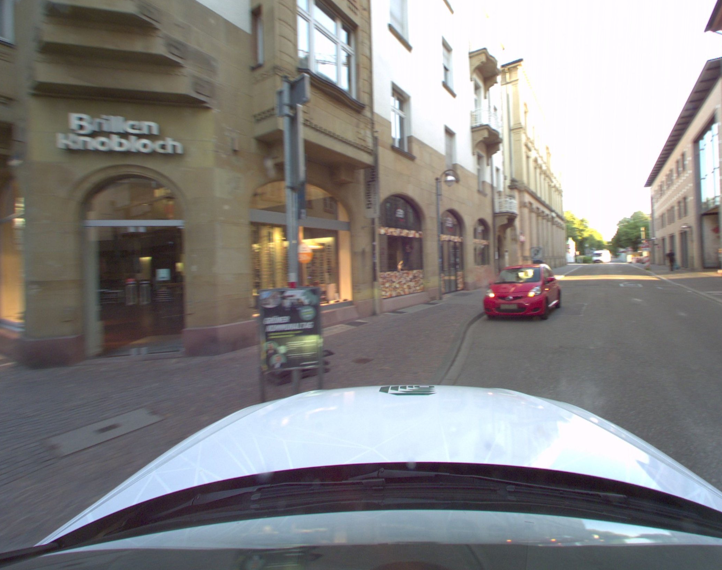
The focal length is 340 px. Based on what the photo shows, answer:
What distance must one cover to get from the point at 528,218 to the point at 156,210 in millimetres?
25941

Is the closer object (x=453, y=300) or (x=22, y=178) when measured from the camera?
(x=22, y=178)

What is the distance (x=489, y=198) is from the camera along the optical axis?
18.2 metres

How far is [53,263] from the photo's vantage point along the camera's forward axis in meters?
5.90

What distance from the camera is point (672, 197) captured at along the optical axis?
29.4 m

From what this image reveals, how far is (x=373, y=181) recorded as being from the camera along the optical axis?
9001 millimetres

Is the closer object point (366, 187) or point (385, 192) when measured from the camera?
point (366, 187)

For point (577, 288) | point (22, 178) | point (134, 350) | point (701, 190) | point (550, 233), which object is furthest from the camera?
point (550, 233)

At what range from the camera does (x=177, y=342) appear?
7.36 meters

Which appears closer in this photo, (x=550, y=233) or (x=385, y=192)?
(x=385, y=192)

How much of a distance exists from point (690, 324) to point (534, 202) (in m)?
25.0

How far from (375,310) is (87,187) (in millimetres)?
6481

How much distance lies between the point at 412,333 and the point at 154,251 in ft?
65.5

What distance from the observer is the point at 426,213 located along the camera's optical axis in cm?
1217

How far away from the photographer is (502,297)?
335 inches

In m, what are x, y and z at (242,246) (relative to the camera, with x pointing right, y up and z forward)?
(-2.12, 0.72, 6.47)

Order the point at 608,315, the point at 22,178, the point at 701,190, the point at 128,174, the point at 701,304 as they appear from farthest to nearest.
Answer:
the point at 701,190 → the point at 701,304 → the point at 608,315 → the point at 22,178 → the point at 128,174

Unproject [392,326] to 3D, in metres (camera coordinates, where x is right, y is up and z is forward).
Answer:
(0.78, -0.95, 7.92)

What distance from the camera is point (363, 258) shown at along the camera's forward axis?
9.27 m

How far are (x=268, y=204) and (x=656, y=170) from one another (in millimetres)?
47128

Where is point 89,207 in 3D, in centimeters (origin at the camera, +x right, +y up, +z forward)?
(-444, 130, 612)

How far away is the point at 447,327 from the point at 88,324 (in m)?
6.51

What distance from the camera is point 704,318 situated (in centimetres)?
724
